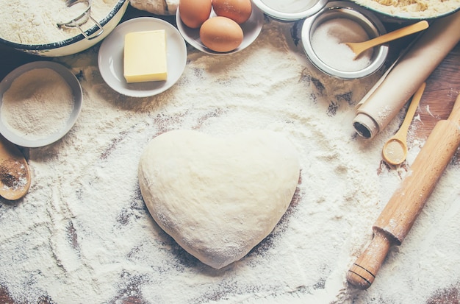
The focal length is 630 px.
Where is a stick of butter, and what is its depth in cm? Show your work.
Pixel: (145, 57)
Edge pixels: (142, 82), (148, 31)
Size in the image = sqrt((148 - 142)^2 + (82 - 31)^2) = 51 px
True size ≈ 6.9 cm
Distance = focal length * true size / size in the image = 630 * 6.9 / 51 = 85.2 cm
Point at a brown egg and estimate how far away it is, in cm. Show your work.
Pixel: (221, 34)
Edge pixels: (200, 30), (242, 37)
Size in the image = sqrt((242 - 200)^2 + (37 - 30)^2) = 43 px
True size ≈ 5.7 cm
Distance = focal length * true size / size in the image = 630 * 5.7 / 43 = 83.5 cm
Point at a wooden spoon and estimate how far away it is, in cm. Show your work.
Pixel: (386, 37)
Edge pixels: (351, 49), (428, 23)
Size in the image = sqrt((428 - 351)^2 + (49 - 23)^2) = 81 px
True size ≈ 11.0 cm
Distance = focal length * true size / size in the image = 630 * 11.0 / 81 = 85.6 cm
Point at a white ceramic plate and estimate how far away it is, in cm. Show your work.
Pixel: (117, 51)
Edge pixels: (99, 67), (186, 47)
Size in the image = sqrt((186 - 99)^2 + (67 - 47)^2) = 89 px
True size ≈ 12.4 cm
Distance = focal length * true size / size in the image = 630 * 12.4 / 89 = 87.8 cm
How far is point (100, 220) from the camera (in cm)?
82.7
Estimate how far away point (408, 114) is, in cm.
86.5
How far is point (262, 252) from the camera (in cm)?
82.6
